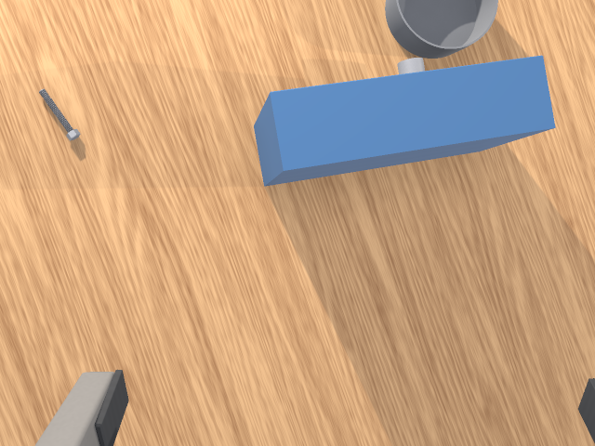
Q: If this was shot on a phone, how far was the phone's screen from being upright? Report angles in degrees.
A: 80
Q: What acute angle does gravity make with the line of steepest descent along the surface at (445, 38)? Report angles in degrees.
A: 90
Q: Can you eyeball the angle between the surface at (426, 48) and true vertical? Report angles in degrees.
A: 4
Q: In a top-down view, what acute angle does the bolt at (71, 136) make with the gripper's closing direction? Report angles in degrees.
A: 54
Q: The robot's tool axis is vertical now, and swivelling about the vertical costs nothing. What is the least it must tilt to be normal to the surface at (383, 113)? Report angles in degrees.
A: 0
